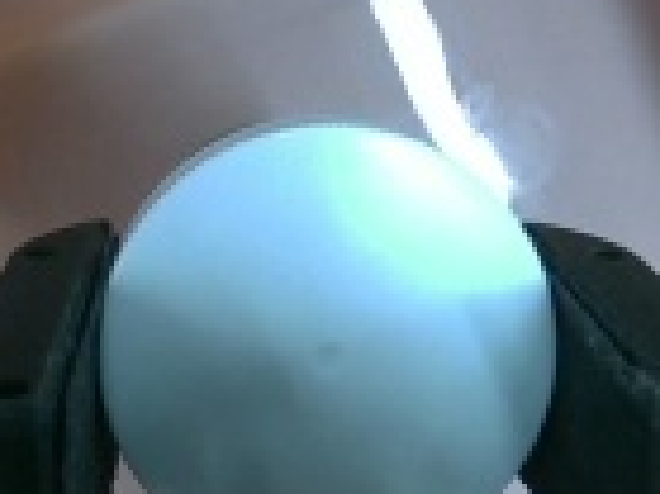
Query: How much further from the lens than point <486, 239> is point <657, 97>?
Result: around 0.104 meters
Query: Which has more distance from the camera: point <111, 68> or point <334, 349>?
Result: point <111, 68>
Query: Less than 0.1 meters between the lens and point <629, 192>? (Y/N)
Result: N
